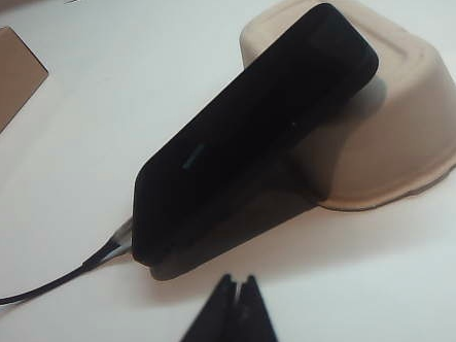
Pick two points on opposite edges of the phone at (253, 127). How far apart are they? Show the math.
True size ~ 16.5 cm
Opposite edges: (133, 241), (356, 31)
Size in pixels = sqrt((356 - 133)**2 + (241 - 31)**2) = 306 px
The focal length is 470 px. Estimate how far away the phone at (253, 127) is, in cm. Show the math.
Depth = focal length * true size / size in pixels = 470 * 16.5 / 306 = 25.3 cm
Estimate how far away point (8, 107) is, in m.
0.48
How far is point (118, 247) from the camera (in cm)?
28.4
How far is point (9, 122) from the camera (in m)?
0.48
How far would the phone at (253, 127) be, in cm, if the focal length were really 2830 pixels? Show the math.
Depth = focal length * true size / size in pixels = 2830 * 16.5 / 306 = 152.6 cm
